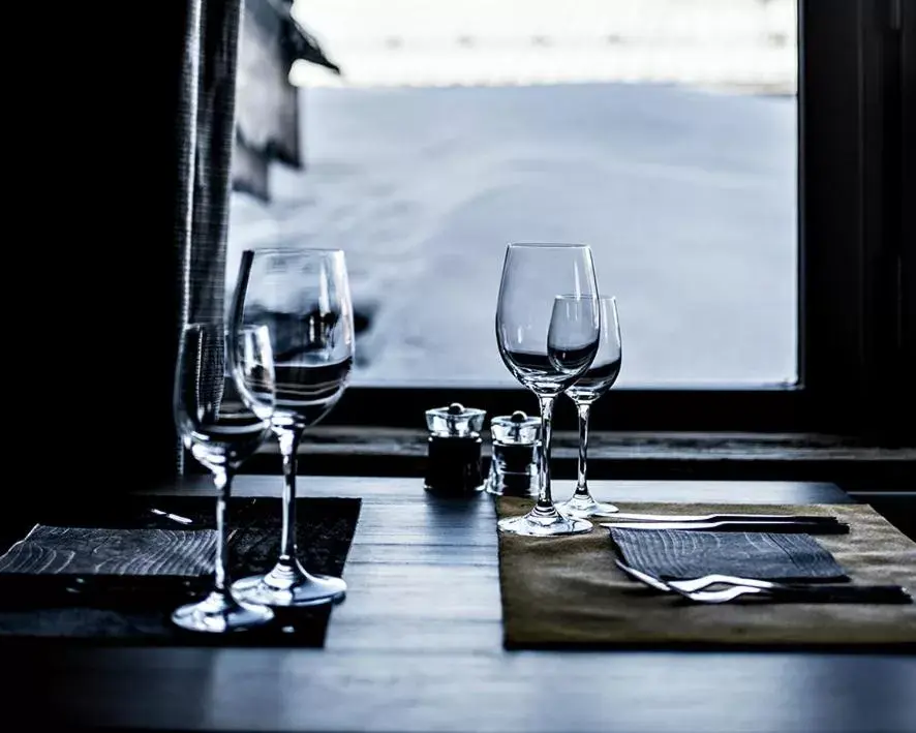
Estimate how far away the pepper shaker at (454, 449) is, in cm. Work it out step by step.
Edges: (455, 402), (454, 495)
Physical span parallel to the image plane ≈ 10.1 cm
Span in pixels = √((455 - 454)² + (495 - 402)²) = 93 px
Focal length ≈ 1180 px
Distance from the camera = focal length × physical span / span in pixels = 1180 × 10.1 / 93 = 128.2 cm
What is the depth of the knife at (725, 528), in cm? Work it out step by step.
Edges: (603, 523), (848, 529)
Physical span parallel to the image plane ≈ 22.4 cm
Span in pixels = √((848 - 603)² + (529 - 523)²) = 245 px
Distance from the camera = focal length × physical span / span in pixels = 1180 × 22.4 / 245 = 107.9 cm
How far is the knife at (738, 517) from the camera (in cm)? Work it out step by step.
Edges: (608, 517), (837, 517)
Physical span parallel to the image plane ≈ 21.6 cm
Span in pixels = 837 - 608 = 229 px
Distance from the camera = focal length × physical span / span in pixels = 1180 × 21.6 / 229 = 111.3 cm
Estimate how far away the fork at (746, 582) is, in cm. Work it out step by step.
Edges: (673, 588), (822, 582)
Physical span parallel to the image plane ≈ 11.2 cm
Span in pixels = √((822 - 673)² + (588 - 582)²) = 149 px
Distance from the camera = focal length × physical span / span in pixels = 1180 × 11.2 / 149 = 88.7 cm
